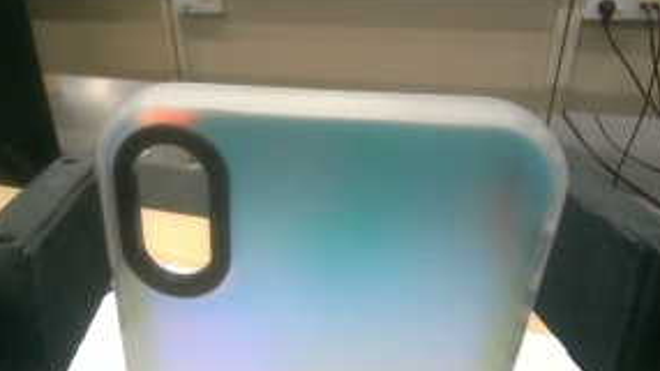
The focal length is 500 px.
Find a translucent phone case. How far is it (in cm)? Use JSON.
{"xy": [326, 254], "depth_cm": 7.8}
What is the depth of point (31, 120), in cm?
142.0
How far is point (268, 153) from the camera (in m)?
0.07
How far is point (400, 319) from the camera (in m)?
0.08
